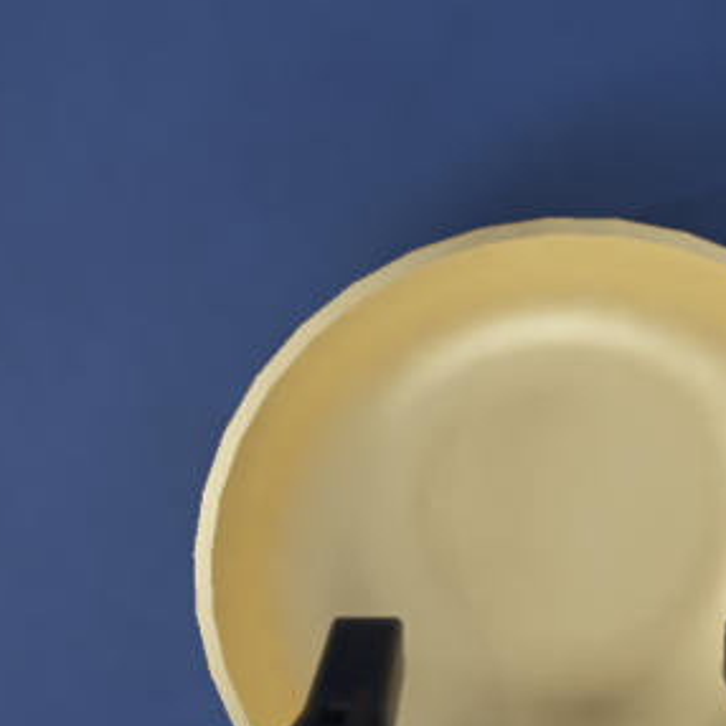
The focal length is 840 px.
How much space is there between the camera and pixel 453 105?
18.1 centimetres

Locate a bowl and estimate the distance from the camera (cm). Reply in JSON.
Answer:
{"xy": [569, 549], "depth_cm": 20.1}

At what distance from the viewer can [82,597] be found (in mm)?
227

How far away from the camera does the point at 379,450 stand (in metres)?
0.199

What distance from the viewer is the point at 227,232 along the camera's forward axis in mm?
196

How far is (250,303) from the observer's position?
20.0 centimetres

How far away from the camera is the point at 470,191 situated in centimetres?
18.5
